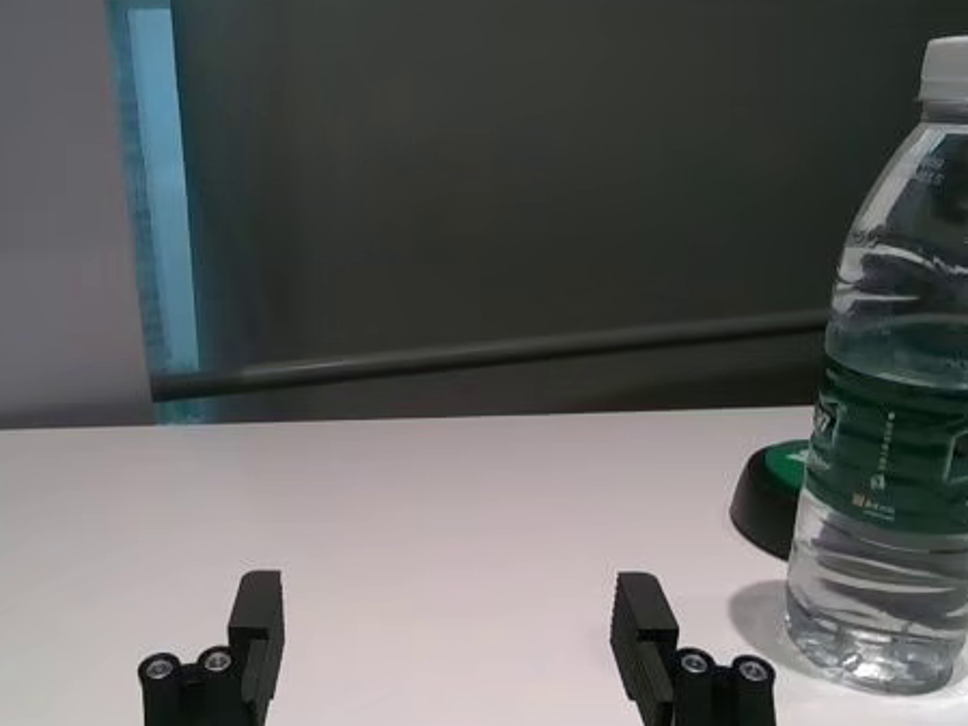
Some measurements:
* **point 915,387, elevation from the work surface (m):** 0.117
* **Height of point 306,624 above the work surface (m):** 0.000
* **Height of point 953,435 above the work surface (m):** 0.102
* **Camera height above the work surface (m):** 0.215
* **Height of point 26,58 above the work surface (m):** 0.223
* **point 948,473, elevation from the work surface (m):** 0.089
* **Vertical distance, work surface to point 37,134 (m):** 0.181
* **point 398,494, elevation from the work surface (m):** 0.000
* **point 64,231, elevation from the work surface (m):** 0.124
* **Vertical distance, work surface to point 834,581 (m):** 0.040
